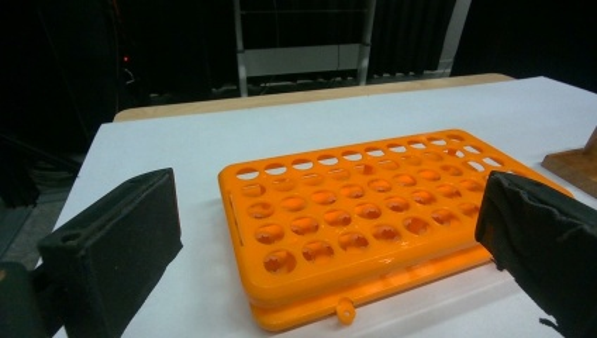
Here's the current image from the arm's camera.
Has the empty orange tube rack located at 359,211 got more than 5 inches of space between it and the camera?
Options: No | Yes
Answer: Yes
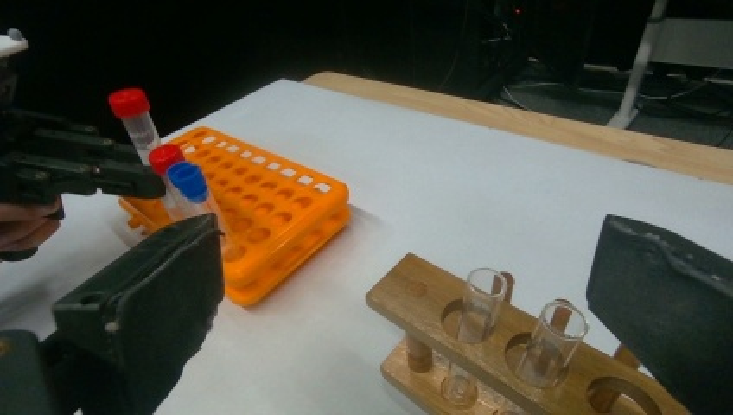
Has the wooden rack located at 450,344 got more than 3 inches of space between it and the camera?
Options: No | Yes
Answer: Yes
